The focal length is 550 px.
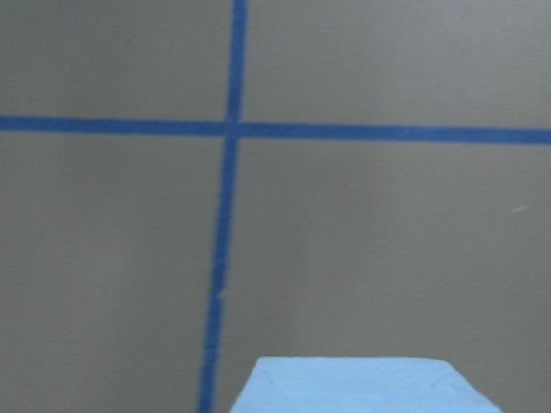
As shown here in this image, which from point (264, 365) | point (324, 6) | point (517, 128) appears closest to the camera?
point (264, 365)

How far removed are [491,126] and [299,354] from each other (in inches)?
7.21

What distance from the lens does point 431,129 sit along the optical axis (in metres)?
0.334

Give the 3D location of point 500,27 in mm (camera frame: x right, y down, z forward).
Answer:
(143, -113, 335)

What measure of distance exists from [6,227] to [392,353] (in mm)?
255

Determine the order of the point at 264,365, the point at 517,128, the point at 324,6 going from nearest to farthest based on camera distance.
the point at 264,365
the point at 517,128
the point at 324,6

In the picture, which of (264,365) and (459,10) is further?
(459,10)

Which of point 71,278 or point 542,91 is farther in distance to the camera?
point 71,278

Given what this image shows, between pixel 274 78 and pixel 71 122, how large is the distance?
0.442 ft

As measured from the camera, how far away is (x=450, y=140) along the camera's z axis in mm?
332

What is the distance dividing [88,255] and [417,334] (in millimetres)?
209

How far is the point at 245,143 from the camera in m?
0.348

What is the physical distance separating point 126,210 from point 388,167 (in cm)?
16.7

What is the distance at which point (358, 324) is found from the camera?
0.328 meters

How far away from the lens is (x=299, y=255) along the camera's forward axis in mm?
336

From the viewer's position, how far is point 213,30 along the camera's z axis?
0.358 meters

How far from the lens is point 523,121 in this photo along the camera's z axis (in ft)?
1.076

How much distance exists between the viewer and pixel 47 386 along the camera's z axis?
0.346 metres

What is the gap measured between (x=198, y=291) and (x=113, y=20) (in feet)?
0.616

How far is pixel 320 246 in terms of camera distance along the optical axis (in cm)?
33.5

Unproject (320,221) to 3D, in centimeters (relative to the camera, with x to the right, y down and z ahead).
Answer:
(2.8, 0.9, 33.7)

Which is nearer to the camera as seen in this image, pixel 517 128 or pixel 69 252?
pixel 517 128

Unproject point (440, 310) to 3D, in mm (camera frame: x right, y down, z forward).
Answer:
(98, 62, 323)
